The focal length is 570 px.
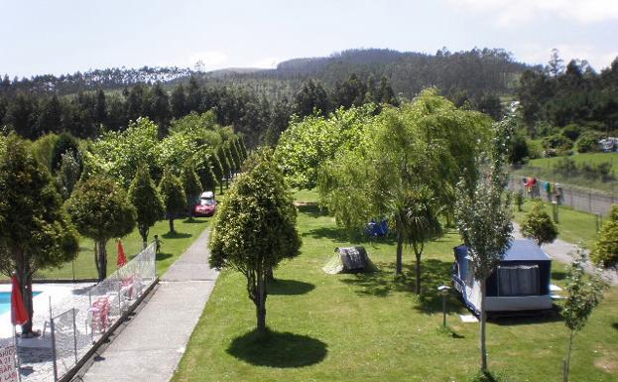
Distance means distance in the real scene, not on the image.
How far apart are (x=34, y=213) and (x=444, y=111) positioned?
1537cm

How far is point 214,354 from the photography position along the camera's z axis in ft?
49.1

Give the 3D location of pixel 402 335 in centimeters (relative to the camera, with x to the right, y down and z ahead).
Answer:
(266, 414, 1623)

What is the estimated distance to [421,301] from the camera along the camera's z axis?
64.7ft

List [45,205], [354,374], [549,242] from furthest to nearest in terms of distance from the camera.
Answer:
[549,242], [45,205], [354,374]

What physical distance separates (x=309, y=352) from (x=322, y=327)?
2.09 metres

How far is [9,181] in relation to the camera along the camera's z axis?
605 inches

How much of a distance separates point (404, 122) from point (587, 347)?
10.4 meters

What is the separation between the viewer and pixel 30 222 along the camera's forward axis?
15.5m

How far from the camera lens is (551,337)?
52.4 feet

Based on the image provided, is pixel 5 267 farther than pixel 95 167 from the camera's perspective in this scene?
No

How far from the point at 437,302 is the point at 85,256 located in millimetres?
17637

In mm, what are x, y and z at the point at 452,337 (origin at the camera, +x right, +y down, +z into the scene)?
(4076, 4161, 16109)

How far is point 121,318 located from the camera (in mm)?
17641

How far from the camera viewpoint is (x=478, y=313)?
17703mm

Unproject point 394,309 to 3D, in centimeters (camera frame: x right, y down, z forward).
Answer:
(283, 392, 1888)

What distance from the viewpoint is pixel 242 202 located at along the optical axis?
15.4 meters

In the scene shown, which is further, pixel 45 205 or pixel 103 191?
pixel 103 191

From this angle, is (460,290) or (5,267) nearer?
(5,267)

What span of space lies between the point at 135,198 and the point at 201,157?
76.5 ft

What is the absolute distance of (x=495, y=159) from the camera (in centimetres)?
1524

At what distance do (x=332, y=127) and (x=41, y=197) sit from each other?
2537 centimetres

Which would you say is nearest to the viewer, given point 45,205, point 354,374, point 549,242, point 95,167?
point 354,374
